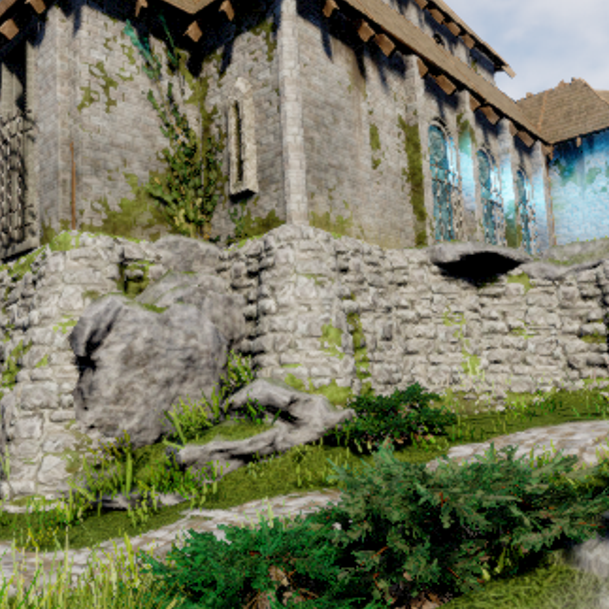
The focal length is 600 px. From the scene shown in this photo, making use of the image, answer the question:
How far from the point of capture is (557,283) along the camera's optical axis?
15.0m

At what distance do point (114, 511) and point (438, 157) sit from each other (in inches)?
533

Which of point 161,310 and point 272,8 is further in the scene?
point 272,8

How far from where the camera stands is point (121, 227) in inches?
533

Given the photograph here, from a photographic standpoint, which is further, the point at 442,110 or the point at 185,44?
the point at 442,110

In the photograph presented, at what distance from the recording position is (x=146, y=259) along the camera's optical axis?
1325 cm

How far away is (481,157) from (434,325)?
8570 mm

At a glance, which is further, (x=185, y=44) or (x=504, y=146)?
(x=504, y=146)

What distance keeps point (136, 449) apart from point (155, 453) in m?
0.45

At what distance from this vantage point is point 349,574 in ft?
13.6

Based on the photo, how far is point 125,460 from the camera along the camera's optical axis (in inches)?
416

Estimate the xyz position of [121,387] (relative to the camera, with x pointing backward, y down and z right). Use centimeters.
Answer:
(-1074, 144, -310)

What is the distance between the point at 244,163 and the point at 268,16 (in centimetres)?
335

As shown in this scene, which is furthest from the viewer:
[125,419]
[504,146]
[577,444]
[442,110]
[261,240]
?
[504,146]

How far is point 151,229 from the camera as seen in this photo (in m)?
14.1

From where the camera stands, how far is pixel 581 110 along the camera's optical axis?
2373cm

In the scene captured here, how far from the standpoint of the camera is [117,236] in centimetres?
1325

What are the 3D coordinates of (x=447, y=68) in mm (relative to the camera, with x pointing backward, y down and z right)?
(-18913, -7467, 4601)

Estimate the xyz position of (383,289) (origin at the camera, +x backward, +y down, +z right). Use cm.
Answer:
(-1416, -35, 192)

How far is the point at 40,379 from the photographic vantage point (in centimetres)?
1102

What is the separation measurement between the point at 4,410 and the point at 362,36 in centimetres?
1154

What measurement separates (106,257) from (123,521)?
5.37 m

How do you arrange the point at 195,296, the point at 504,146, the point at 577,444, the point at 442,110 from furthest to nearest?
the point at 504,146, the point at 442,110, the point at 195,296, the point at 577,444
